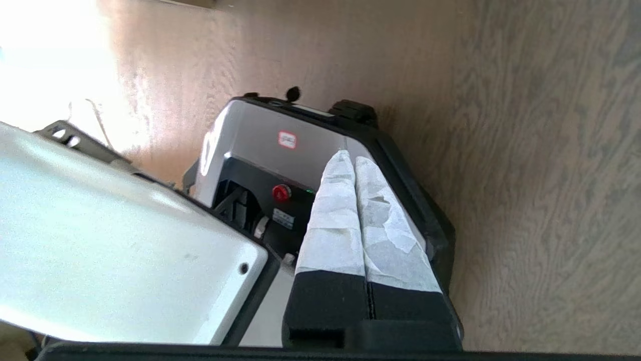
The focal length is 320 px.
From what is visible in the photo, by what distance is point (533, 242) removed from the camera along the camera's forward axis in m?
0.565

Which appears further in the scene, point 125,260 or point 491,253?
point 491,253

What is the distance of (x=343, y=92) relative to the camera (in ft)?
2.301

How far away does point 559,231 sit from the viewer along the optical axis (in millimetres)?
537

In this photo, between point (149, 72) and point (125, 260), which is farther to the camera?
point (149, 72)

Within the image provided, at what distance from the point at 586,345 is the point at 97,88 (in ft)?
5.839

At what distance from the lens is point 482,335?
0.663 m

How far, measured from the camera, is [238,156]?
558 millimetres

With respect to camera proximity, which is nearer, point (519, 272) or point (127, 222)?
point (127, 222)

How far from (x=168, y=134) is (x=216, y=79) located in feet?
1.137

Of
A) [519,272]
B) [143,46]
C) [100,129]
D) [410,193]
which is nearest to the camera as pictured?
[410,193]

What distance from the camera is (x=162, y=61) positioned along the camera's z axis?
41.12 inches

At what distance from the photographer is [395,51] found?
616 millimetres

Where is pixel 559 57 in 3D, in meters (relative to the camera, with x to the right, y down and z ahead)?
(0.356, -0.187, 0.480)

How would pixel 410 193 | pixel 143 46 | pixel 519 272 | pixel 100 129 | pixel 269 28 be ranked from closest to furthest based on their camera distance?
pixel 410 193 < pixel 519 272 < pixel 269 28 < pixel 143 46 < pixel 100 129

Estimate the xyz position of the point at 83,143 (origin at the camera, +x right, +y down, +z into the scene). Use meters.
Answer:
(-0.395, -0.063, 0.529)

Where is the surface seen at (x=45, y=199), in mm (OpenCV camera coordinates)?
(-175, 11, 202)

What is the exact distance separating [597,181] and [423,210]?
0.284 metres

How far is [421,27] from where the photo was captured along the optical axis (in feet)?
1.897

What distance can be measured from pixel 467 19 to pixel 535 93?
164mm

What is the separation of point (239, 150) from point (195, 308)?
0.301m

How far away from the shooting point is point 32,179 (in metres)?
0.196

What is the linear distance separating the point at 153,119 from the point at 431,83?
3.281 feet
